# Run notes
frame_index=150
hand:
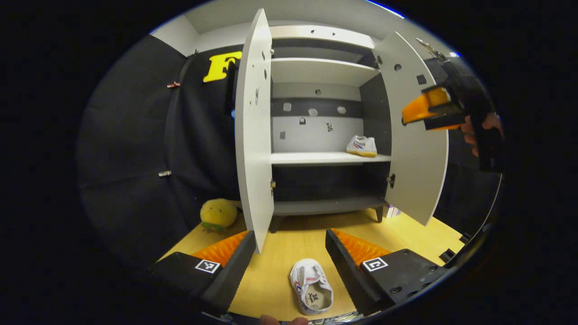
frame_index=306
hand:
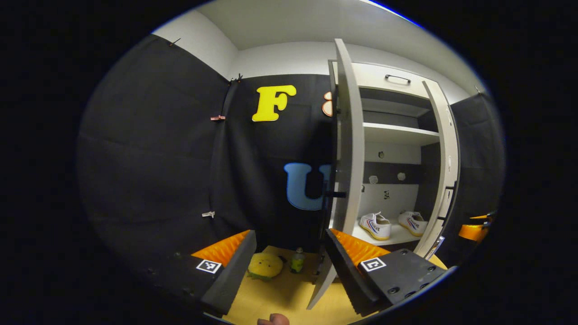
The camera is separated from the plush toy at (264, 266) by 51.8 cm.
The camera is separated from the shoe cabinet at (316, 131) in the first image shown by 72.9 cm.
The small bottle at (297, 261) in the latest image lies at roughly 55.7 cm from the camera.
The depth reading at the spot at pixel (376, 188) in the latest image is 62.7 cm.
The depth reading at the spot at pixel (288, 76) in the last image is 92.2 cm.
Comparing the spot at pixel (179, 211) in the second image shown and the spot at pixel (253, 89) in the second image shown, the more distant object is the spot at pixel (253, 89) in the second image shown.
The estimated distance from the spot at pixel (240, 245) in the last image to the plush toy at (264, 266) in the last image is 63.3 cm.
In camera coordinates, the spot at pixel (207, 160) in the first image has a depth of 83.8 cm.
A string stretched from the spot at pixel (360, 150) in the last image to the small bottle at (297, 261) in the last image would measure 68.4 cm.
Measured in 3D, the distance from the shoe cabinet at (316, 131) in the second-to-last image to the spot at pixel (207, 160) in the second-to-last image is 70.9 cm.
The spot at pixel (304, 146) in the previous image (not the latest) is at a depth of 74.3 cm.
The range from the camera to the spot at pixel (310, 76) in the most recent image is 89.3 cm.
